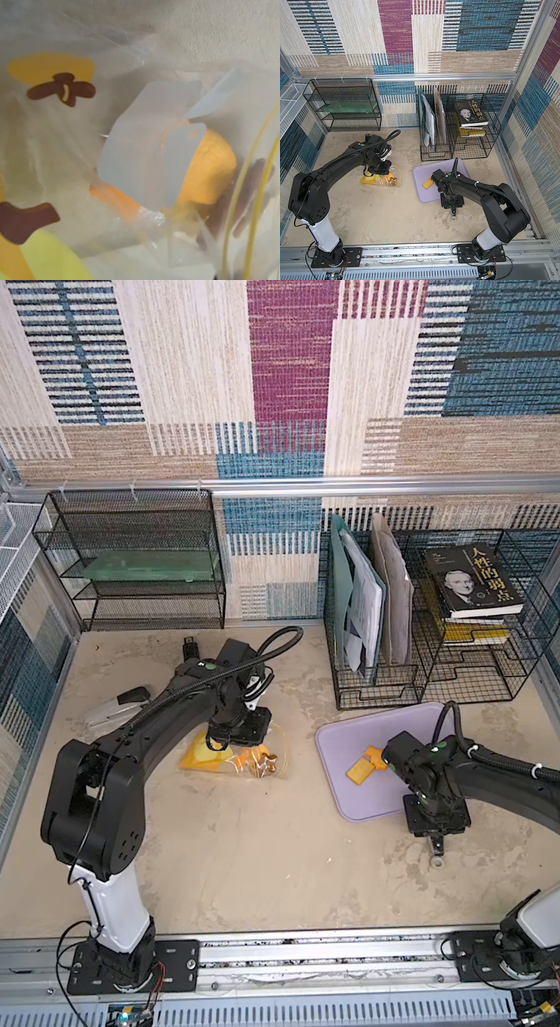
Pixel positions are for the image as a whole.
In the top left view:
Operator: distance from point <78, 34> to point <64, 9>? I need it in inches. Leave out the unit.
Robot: 0.5
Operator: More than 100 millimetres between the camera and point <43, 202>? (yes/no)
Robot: yes
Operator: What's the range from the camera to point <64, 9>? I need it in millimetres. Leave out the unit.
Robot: 159
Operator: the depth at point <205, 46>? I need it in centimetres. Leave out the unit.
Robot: 15.7
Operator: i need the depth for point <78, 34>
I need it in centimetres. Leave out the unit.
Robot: 16.1
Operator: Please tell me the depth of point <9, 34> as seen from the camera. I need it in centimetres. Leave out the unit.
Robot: 16.4
